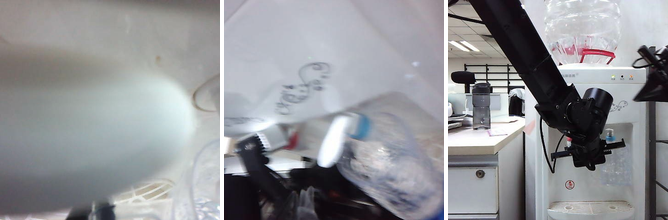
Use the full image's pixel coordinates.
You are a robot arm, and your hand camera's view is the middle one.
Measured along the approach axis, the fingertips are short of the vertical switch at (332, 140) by 0.094 m.
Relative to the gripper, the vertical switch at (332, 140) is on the right.
